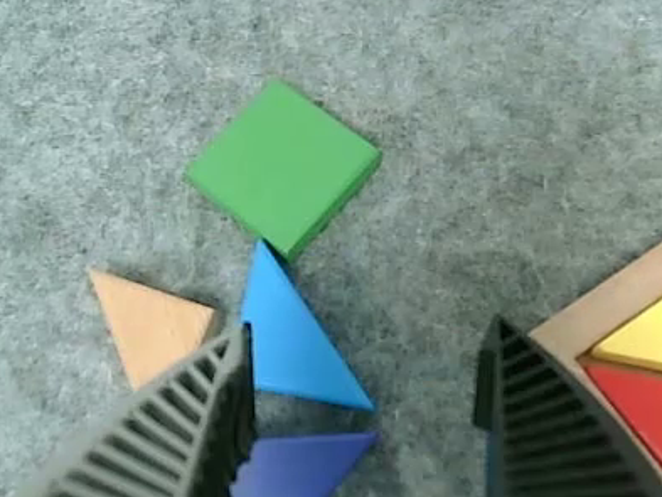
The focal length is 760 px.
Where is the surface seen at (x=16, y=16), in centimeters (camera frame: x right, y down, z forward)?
(-9.0, -6.6, 21.5)

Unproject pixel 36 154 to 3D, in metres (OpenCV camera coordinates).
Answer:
(-0.077, -0.025, 0.200)

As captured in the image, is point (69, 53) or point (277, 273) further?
point (69, 53)

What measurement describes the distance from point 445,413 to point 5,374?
0.335ft

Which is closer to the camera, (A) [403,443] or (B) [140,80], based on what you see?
(A) [403,443]

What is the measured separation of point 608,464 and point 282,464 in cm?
8.2

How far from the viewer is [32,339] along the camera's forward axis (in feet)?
0.602

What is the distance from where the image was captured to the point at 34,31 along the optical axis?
213mm

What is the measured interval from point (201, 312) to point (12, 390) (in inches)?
1.93

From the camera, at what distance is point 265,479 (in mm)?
161

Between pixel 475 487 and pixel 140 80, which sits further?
pixel 140 80

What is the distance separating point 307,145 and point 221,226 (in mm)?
29

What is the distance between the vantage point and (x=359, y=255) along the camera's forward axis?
0.604ft

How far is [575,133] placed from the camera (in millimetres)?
188

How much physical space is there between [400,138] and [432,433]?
0.234ft

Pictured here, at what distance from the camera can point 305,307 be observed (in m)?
0.174

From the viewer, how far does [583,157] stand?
0.610 feet

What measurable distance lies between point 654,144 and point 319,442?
0.106 meters

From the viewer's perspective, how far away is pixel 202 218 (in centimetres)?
19.0

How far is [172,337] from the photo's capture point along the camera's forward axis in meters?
0.173

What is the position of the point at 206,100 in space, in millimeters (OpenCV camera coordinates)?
(-33, -39, 200)
